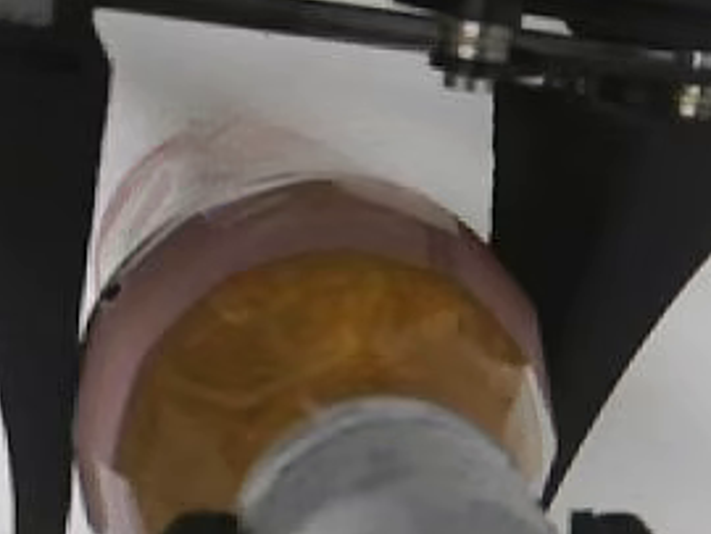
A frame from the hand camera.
**Which of these two is further from the camera: the point at (335, 119), the point at (38, 227)?**
point at (335, 119)

**When you look at this picture and think about how far things are from the camera, which would you say is nearer, the point at (633, 380) or the point at (183, 480)?**
point at (183, 480)

**Say the depth of the point at (369, 440). Answer in centimetres. Leave out the unit.**
11.4

**What depth does the camera see the point at (341, 290) at? Answer in centimetres. Leave out the unit.**
14.4

**How far away from the viewer does the point at (383, 385) sit? Answer in centimetres. Leave out the unit.**
14.0

**Estimate how far the point at (369, 440) lies from the point at (383, 385) in the physical scene. Answer in centimetres. Leave out the unit.**
2.6

